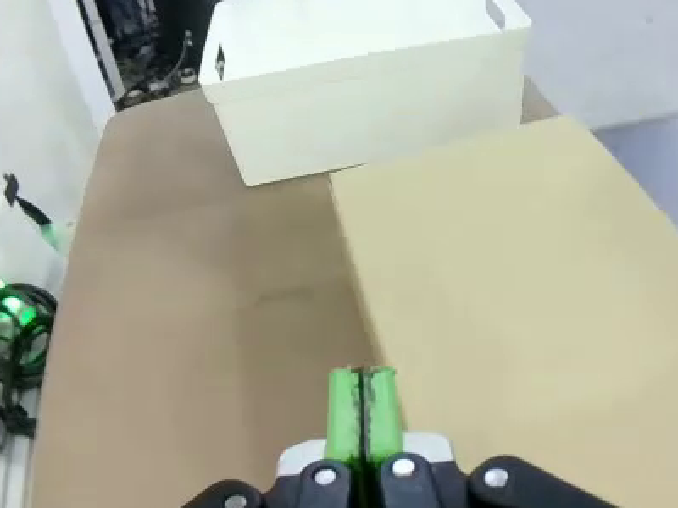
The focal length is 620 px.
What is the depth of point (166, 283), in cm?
59.6
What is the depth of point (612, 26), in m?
3.053
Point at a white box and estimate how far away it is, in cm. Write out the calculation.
Position in the image: (373, 65)
Edge pixels: (209, 98), (528, 35)
Size in pixels = sqrt((528 - 209)**2 + (98 - 35)**2) = 325 px
True size ~ 33.6 cm
Depth = focal length * true size / size in pixels = 620 * 33.6 / 325 = 64.1 cm
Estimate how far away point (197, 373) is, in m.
0.504
